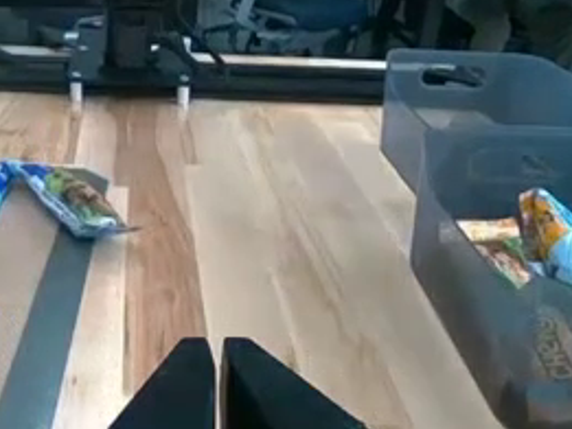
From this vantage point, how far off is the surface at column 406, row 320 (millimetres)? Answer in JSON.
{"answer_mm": 414}
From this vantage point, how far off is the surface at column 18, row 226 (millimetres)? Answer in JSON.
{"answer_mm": 452}
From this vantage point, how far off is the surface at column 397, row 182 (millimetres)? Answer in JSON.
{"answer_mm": 598}
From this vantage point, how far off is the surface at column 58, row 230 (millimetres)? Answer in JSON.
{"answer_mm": 453}
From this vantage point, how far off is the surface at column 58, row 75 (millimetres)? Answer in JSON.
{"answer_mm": 720}
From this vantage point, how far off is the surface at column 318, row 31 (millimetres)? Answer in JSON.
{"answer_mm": 3537}
